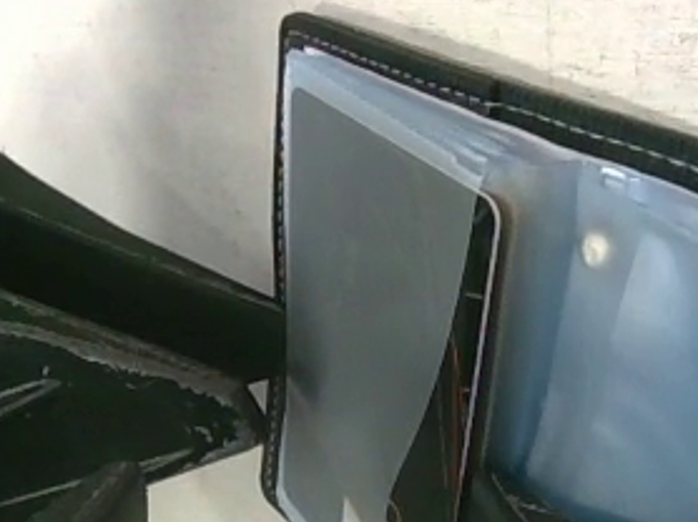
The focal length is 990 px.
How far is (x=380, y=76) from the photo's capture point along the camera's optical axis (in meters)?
0.16

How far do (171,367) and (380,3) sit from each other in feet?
0.23

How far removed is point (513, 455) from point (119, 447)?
0.08m

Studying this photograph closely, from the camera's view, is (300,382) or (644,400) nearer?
(644,400)

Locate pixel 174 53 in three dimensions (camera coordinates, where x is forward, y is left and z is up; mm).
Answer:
(233, 40, 47)

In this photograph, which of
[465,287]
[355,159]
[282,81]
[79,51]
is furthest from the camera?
[79,51]

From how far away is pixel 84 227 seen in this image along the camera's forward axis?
0.632 ft

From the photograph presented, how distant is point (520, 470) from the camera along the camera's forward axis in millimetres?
134

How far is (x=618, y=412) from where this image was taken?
0.12 meters

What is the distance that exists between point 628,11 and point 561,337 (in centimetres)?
4.0

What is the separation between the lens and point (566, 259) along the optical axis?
0.400 ft

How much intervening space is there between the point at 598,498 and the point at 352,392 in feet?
0.17

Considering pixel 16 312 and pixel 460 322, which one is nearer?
pixel 460 322

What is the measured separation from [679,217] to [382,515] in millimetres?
77

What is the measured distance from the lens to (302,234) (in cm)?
17.2

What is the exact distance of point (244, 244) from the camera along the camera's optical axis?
0.21 meters

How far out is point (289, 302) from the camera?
0.604 feet

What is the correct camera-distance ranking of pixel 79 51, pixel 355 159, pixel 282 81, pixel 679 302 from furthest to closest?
pixel 79 51
pixel 282 81
pixel 355 159
pixel 679 302

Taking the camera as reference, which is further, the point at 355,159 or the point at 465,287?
the point at 355,159

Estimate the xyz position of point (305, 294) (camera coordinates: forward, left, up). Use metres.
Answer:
(0.176, 0.008, -0.006)

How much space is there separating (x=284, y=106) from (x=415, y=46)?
0.086ft

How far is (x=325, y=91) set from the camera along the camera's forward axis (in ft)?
0.52

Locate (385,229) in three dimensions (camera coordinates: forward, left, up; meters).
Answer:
(0.147, -0.005, 0.004)
